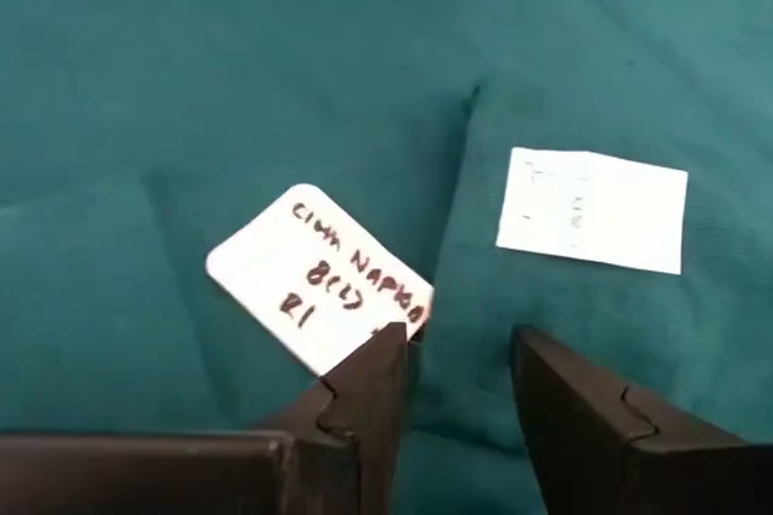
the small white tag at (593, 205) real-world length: 1.7 inches
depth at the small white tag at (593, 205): 4.4 inches
